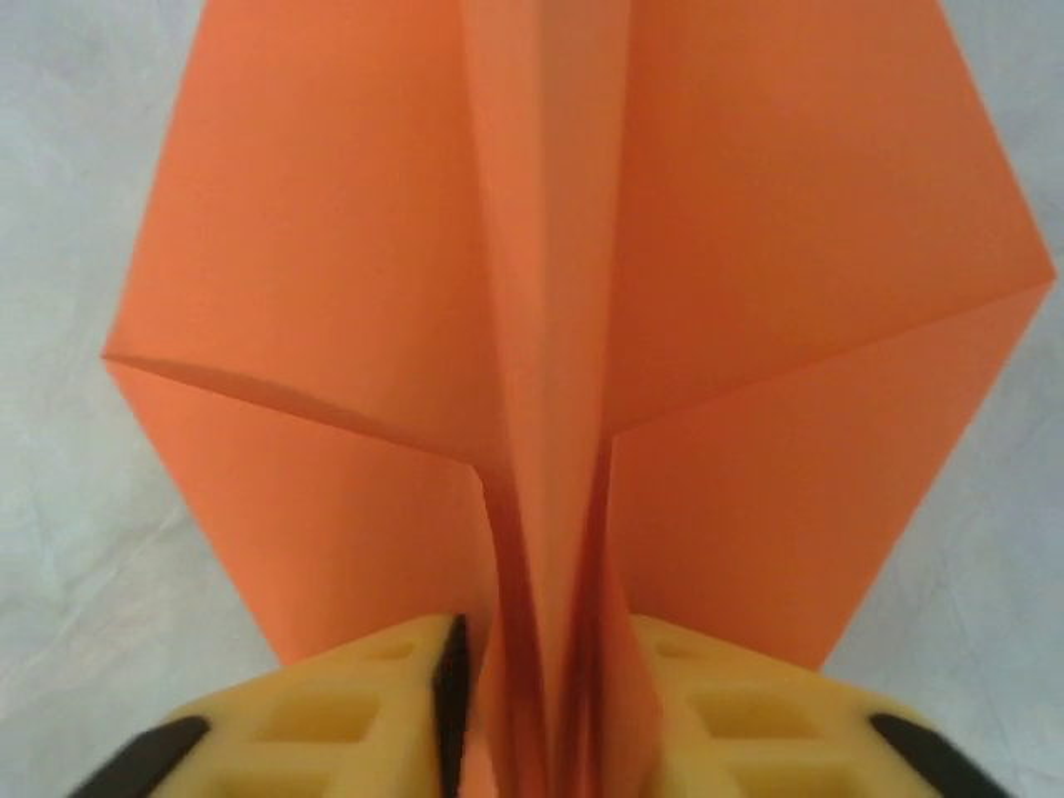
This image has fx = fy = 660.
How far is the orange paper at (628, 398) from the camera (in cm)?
9.4
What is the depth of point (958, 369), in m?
0.09
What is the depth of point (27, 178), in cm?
10.3
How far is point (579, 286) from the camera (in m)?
0.09
